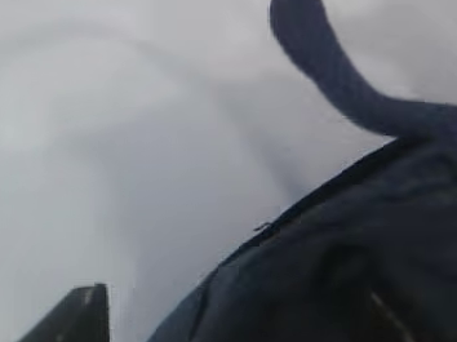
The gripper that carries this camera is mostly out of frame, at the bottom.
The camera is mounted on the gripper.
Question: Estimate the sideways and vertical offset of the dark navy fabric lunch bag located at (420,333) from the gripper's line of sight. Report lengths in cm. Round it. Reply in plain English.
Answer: Roughly 3 cm right and 1 cm up.

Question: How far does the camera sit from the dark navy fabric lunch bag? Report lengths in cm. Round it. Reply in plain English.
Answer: Roughly 10 cm.

